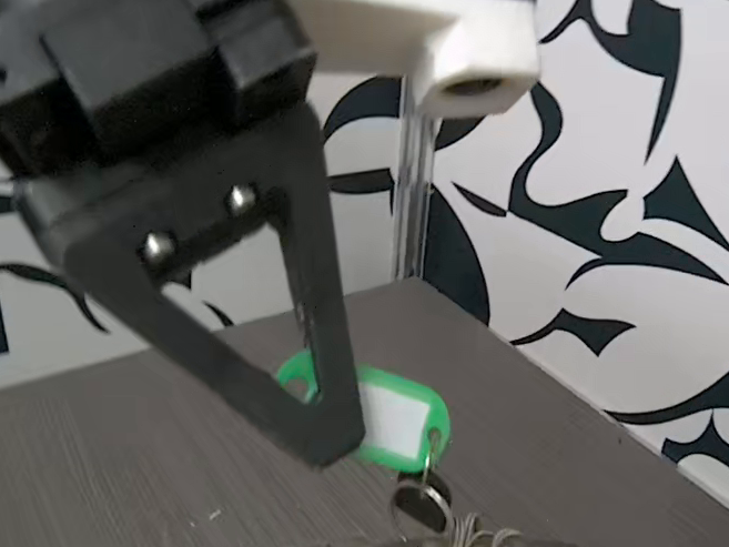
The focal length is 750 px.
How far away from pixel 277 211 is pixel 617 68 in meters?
0.582

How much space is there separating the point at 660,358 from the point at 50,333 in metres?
0.613

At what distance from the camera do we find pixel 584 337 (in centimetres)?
77.0

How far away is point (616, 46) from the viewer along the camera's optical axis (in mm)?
683

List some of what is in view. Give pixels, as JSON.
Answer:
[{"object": "keys", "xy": [417, 508]}]

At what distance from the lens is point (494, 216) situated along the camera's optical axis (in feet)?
2.828

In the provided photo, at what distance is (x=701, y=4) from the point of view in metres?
0.603

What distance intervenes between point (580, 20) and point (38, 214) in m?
0.647

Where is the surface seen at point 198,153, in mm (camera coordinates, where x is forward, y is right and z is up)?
(177, -37, 25)

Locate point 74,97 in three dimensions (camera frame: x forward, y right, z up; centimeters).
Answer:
(15.0, -5.3, 3.1)

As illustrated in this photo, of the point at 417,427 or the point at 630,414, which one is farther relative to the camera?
the point at 630,414

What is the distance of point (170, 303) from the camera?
0.579 feet

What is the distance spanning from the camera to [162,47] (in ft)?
0.503

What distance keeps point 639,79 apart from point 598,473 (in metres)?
0.337

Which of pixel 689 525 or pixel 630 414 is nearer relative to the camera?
pixel 689 525

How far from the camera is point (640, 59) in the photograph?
662 millimetres

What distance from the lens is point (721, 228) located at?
0.617 meters

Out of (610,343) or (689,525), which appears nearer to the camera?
(689,525)
